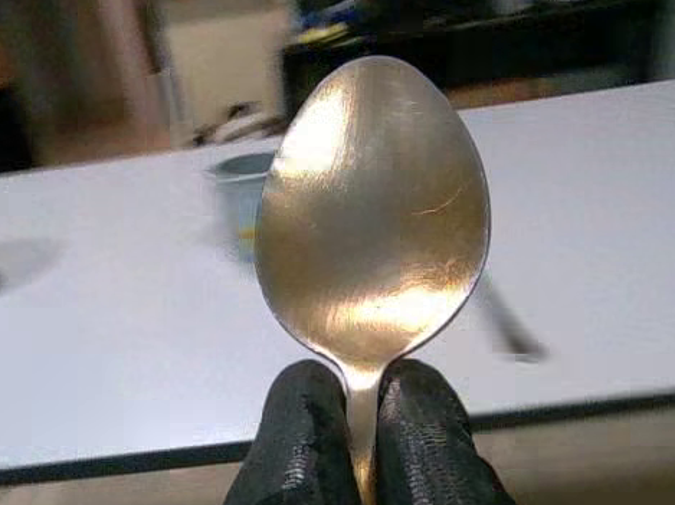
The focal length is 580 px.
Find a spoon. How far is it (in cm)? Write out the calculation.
Location: (373, 223)
Opposite edges: (255, 243), (448, 324)
Size in the image = √((448 − 255)² + (324 − 243)²) = 209 px
Physical size ≈ 4.2 cm
Distance from the camera = focal length × physical size ÷ size in the image = 580 × 4.2 ÷ 209 = 11.7 cm
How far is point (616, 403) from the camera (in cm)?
30.5
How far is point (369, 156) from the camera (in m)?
0.12
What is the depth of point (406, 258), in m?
0.11
